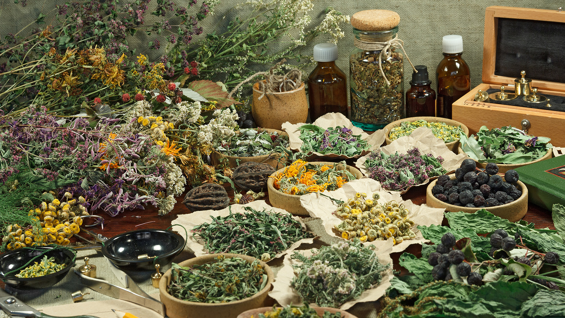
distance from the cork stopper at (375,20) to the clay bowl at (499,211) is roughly 32 cm
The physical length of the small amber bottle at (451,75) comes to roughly 11 cm.
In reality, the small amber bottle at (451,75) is 5 cm wide.
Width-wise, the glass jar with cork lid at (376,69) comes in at 7 cm.
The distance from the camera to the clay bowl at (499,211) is 79 cm.
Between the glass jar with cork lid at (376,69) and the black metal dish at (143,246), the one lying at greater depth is the glass jar with cork lid.
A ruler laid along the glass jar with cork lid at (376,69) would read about 16 cm.
